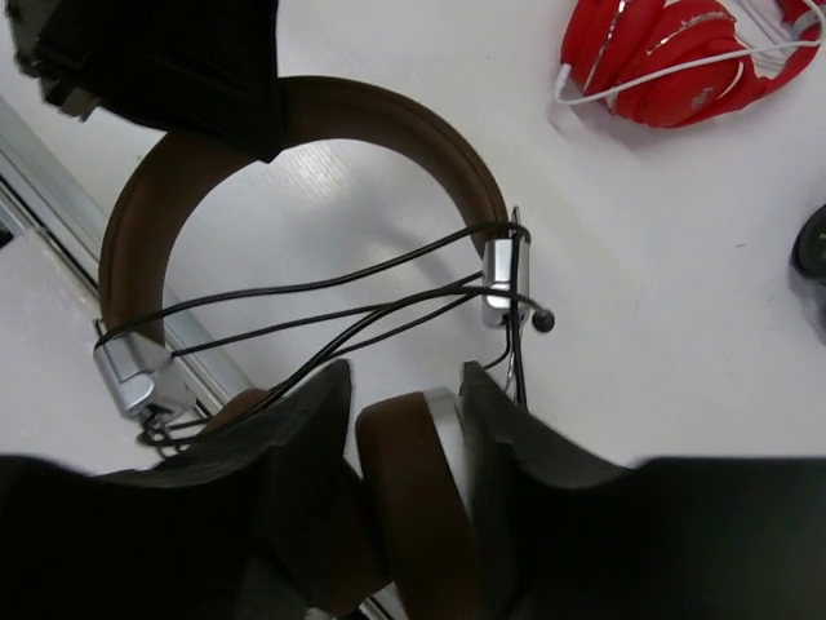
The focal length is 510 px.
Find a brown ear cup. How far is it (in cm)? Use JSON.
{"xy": [429, 541], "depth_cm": 11.5}
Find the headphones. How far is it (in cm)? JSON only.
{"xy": [669, 65], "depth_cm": 31.0}
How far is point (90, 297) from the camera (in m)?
0.355
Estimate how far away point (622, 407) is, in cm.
37.4
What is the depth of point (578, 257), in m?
0.375
